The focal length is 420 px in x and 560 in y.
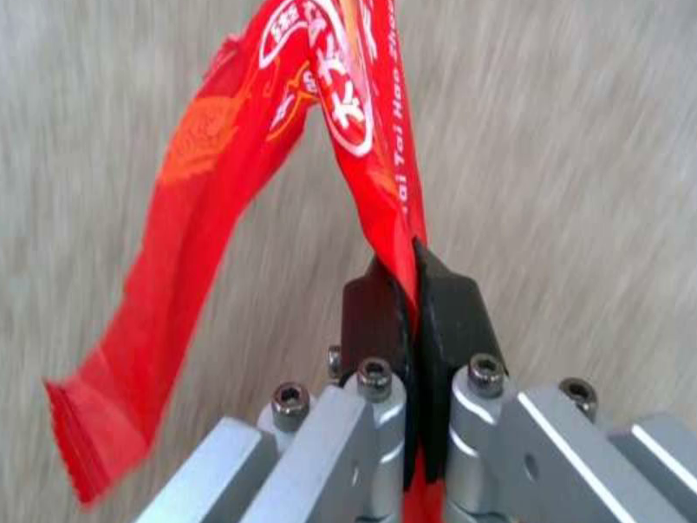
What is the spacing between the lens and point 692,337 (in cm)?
22.3

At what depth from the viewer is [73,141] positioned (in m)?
0.230

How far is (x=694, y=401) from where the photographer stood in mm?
213

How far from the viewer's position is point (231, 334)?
207 mm

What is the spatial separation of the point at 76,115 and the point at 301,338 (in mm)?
155

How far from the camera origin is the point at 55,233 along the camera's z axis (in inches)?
8.45

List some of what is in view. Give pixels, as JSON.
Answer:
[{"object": "folded wrapper", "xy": [294, 132]}]

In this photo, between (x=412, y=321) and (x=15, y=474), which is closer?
(x=412, y=321)

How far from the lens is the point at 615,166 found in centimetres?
25.1

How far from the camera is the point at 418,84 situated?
258 mm

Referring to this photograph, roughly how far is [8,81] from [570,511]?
29.9cm

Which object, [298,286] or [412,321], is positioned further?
[298,286]

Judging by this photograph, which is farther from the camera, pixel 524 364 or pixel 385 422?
pixel 524 364

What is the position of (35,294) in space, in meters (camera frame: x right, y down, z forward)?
(-0.149, 0.012, 0.205)

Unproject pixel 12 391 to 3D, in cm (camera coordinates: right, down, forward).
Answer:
(-15.0, 4.4, 19.2)

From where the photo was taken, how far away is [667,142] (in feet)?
0.844

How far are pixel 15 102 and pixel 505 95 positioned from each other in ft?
0.918

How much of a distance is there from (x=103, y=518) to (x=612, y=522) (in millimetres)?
194
